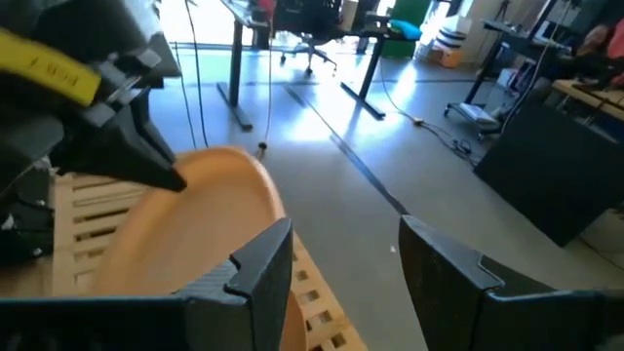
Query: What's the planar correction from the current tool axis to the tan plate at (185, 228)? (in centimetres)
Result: Left 10.7 cm, down 6.2 cm.
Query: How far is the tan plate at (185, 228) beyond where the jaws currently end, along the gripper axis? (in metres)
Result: 0.106 m.
